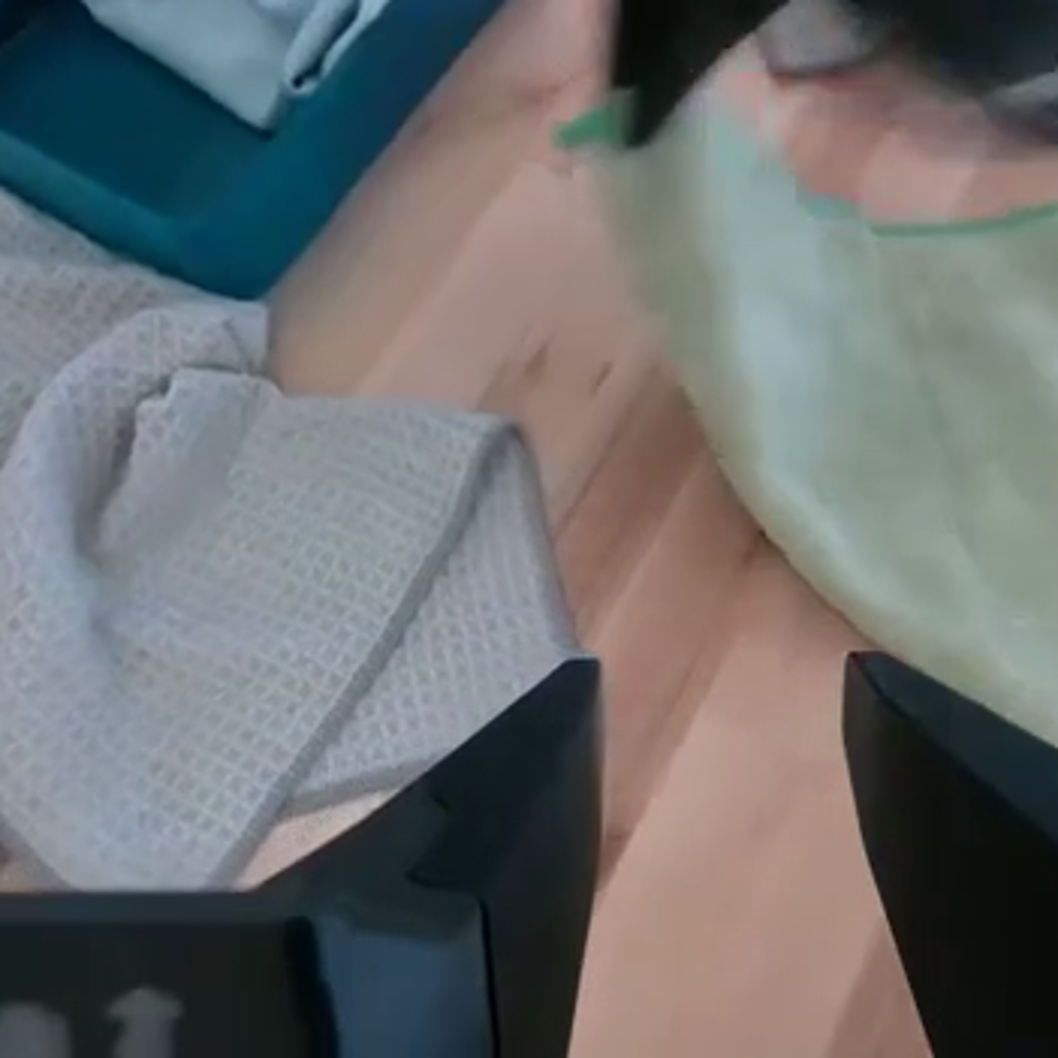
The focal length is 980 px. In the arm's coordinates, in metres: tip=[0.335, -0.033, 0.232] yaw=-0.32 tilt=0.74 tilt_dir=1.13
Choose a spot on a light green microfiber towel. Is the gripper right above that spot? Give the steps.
Light green microfiber towel: at (999, 396)
Going straight down, the gripper lands at: (589, 853)
Offset right in the image ≈ 0.163 m
Offset up in the image ≈ 0.176 m
Image right, in the arm's axes = (cos(yaw), sin(yaw)) = (cos(-0.32), sin(-0.32)) = (0.949, -0.315)
Image up, in the arm's axes = (-sin(yaw), cos(yaw)) = (0.315, 0.949)
Move = offset right × image right + offset up × image up = 0.163 × (0.949, -0.315) + 0.176 × (0.315, 0.949) = (0.210, 0.116) m
Goal = tip + move = (0.335, -0.033) + (0.210, 0.116) = (0.545, 0.083) m
Distance to move = √(0.210² + 0.116²) = 0.240 m
Lined up (within 0.02 m)? 0.240 ≥ 0.02, so no
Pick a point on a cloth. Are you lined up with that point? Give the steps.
Cloth: at (100, 604)
Going straight down, the gripper lands at: (589, 853)
Offset right in the image ≈ -0.168 m
Offset up in the image ≈ 0.077 m
Image right, in the arm's axes = (cos(yaw), sin(yaw)) = (cos(-0.32), sin(-0.32)) = (0.949, -0.315)
Image up, in the arm's axes = (-sin(yaw), cos(yaw)) = (0.315, 0.949)
Move = offset right × image right + offset up × image up = -0.168 × (0.949, -0.315) + 0.077 × (0.315, 0.949) = (-0.135, 0.126) m
Goal = tip + move = (0.335, -0.033) + (-0.135, 0.126) = (0.200, 0.093) m
Distance to move = √((-0.135)² + 0.126²) = 0.185 m
Lined up (within 0.02 m)? 0.185 ≥ 0.02, so no
